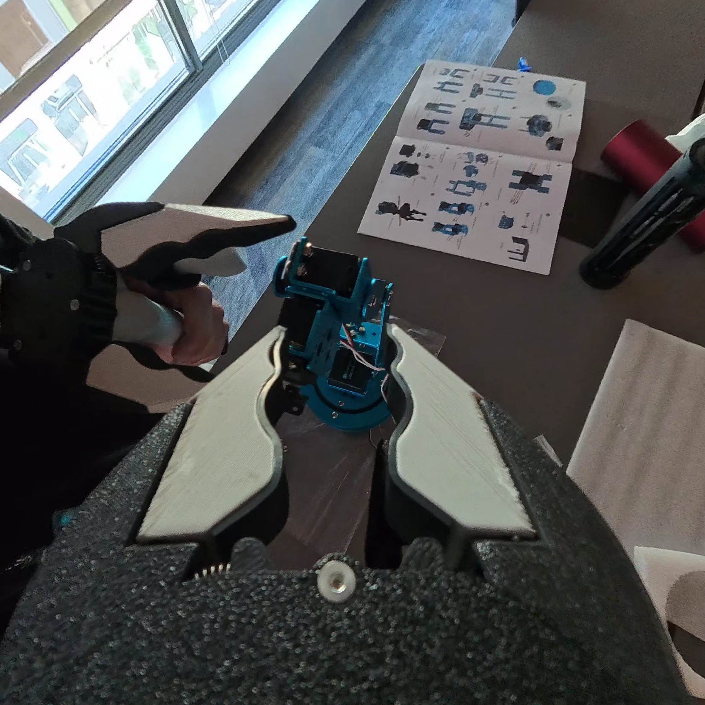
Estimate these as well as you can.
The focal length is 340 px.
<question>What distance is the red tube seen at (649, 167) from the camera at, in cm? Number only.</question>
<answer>50.1</answer>
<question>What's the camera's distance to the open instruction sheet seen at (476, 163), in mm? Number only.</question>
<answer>572</answer>
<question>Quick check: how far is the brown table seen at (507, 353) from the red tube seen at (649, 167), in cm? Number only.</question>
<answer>33.4</answer>
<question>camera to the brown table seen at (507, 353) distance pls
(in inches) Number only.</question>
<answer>18.1</answer>
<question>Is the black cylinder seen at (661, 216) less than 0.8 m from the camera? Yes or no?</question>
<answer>yes</answer>
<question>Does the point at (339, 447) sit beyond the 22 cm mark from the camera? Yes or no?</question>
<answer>yes</answer>
